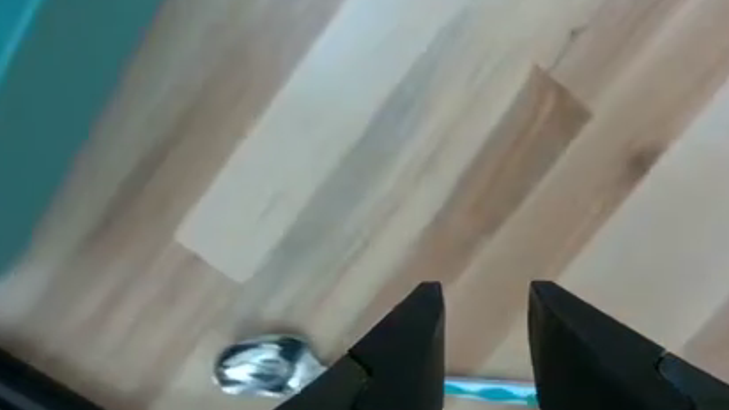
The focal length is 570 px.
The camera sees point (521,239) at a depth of 29.6 centimeters.
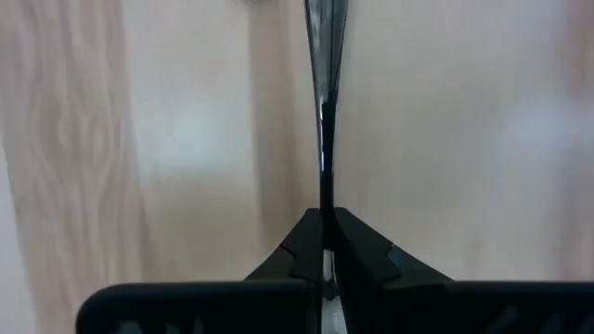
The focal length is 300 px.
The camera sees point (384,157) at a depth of 11.1 centimeters.
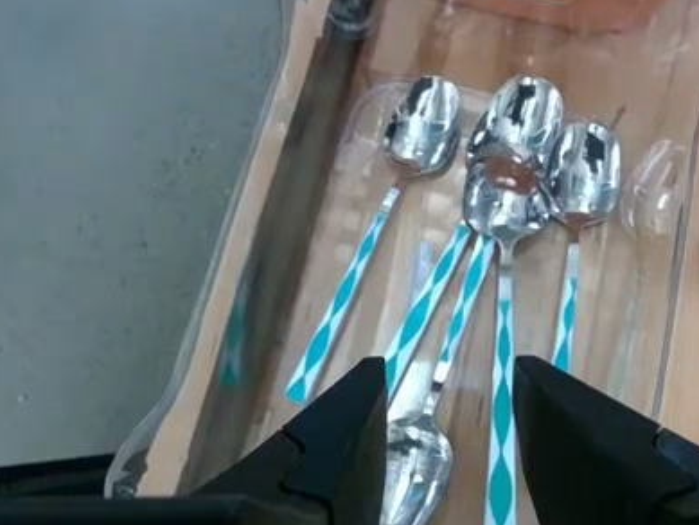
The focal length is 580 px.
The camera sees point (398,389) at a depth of 27.2 centimeters.
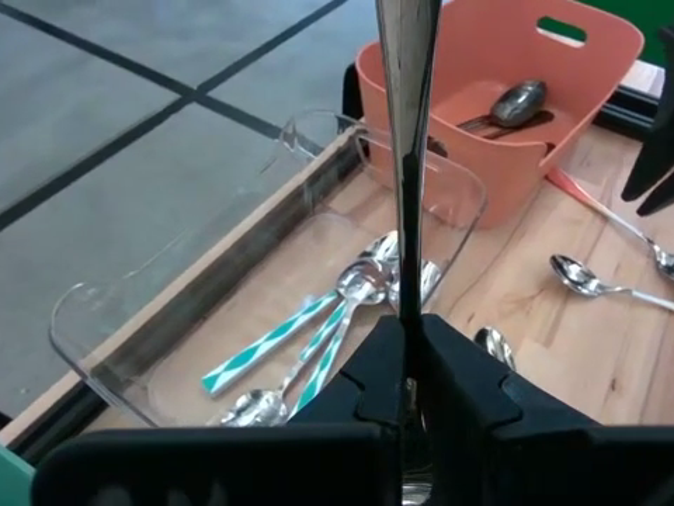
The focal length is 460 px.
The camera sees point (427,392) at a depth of 8.8 centimeters.
